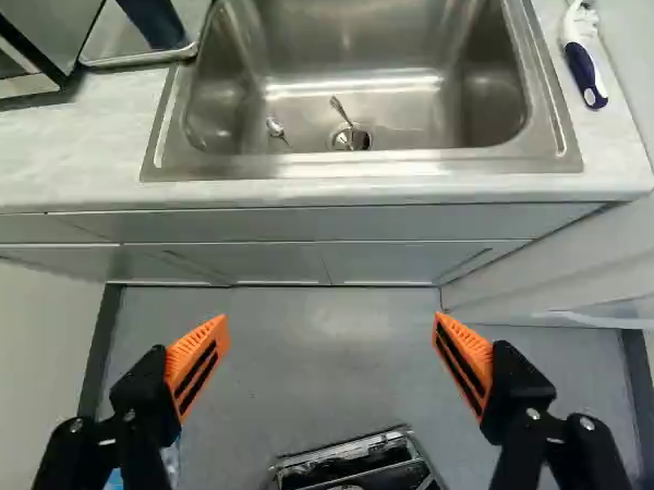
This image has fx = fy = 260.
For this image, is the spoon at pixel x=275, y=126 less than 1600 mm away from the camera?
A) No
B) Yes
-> B)
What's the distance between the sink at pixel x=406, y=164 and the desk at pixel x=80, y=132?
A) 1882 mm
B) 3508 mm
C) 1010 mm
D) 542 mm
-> D)
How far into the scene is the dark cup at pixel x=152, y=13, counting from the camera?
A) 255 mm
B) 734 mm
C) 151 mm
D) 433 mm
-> D)
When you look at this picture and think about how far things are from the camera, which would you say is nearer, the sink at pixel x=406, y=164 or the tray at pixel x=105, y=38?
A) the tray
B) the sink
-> B)
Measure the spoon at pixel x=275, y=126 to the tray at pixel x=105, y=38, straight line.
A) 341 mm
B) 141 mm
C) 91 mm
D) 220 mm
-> A)
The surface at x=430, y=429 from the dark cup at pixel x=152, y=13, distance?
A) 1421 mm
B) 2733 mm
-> A)
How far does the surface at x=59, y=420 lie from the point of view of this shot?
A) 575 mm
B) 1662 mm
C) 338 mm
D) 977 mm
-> D)
